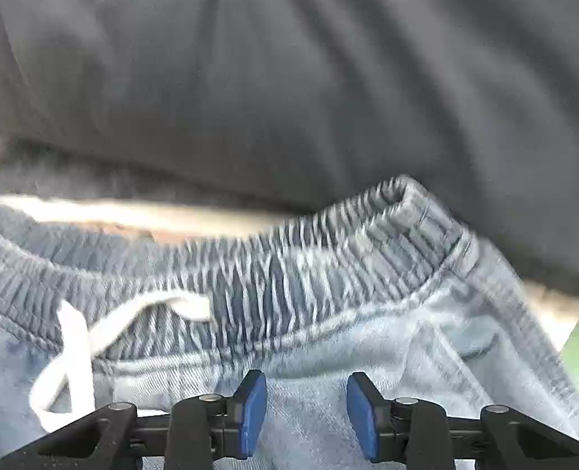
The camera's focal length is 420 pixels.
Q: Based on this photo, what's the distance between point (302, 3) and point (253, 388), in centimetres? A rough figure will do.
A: about 15 centimetres
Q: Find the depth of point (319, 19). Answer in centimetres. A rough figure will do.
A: about 16 centimetres
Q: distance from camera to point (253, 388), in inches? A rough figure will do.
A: about 4 inches
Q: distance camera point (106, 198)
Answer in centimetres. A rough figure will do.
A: about 24 centimetres
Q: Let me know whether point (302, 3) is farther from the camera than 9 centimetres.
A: yes
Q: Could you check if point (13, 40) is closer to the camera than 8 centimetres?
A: no
